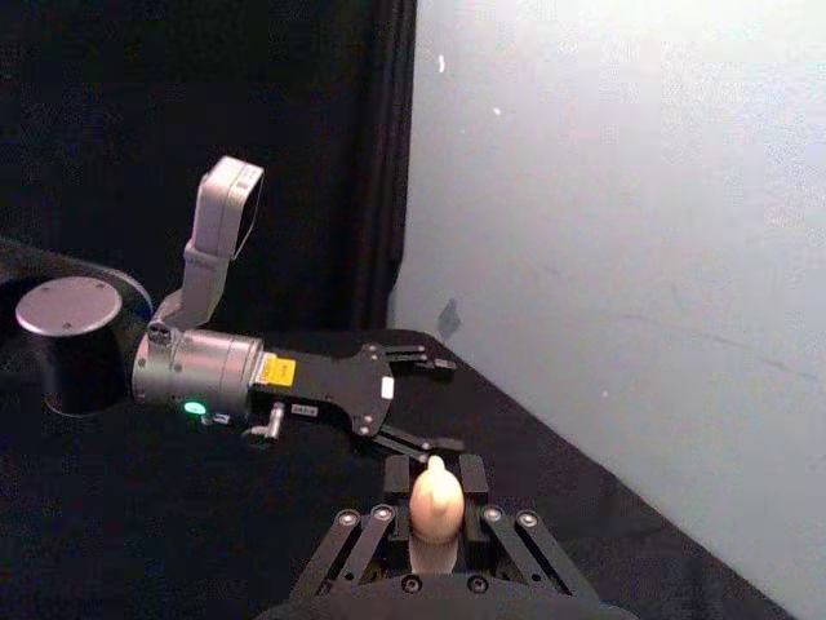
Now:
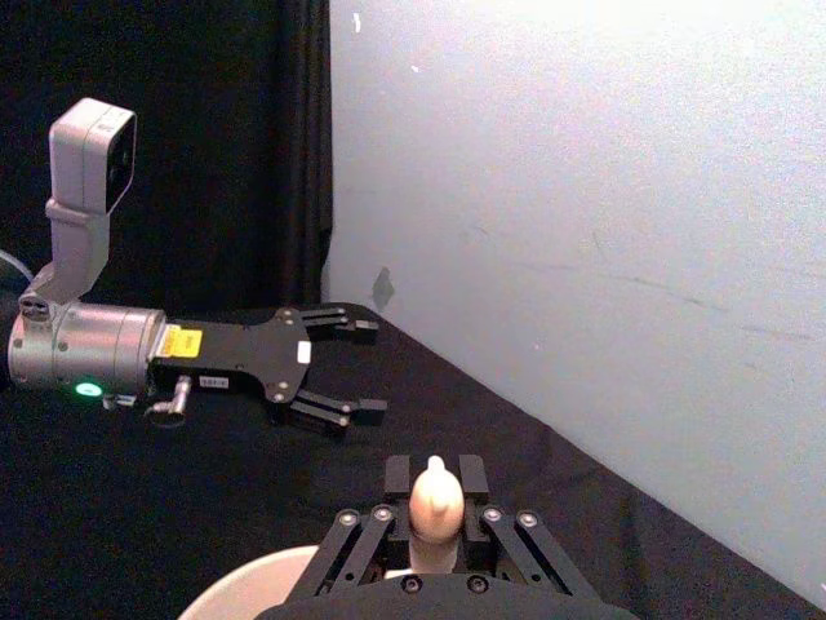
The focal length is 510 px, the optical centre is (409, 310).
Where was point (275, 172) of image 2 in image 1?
[353, 201]
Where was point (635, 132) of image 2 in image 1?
[721, 190]
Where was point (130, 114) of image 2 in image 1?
[260, 172]
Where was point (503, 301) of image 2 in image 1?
[573, 344]
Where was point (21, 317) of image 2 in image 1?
[146, 339]
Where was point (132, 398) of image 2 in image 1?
[226, 417]
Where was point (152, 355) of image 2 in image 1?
[252, 381]
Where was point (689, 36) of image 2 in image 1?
[785, 100]
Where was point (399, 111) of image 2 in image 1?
[477, 151]
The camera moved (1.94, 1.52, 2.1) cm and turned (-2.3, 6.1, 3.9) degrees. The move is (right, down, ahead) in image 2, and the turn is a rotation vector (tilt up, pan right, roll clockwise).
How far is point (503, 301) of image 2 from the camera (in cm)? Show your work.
In image 1: (573, 344)
Lens distortion: small
Without the rotation = (573, 344) rotated by (2.3, -6.1, -3.9) degrees = (516, 314)
Shift in x = 516 − 503 = 13 px
Pixels from centre = 516 − 409 = 107 px
Depth = (focal length × move right − pixels from centre × move ahead) ÷ shift = (510 × 1.94 − 107 × 2.1) ÷ 13 = (989.4 − 224.7) ÷ 13 = 764.7 ÷ 13 = 58.8 cm
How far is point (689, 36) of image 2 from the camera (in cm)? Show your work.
In image 1: (785, 100)
Lens distortion: small
Without the rotation = (785, 100) rotated by (2.3, -6.1, -3.9) degrees = (698, 69)
Shift in y = 69 − 36 = 33 px
Pixels from centre = 69 − 310 = -241 px
Depth = (focal length × move down − pixels from centre × move ahead) ÷ shift = (510 × 1.52 − (-241) × 2.1) ÷ 33 = (775.2 − (-506.1)) ÷ 33 = 1281.3 ÷ 33 = 38.8 cm
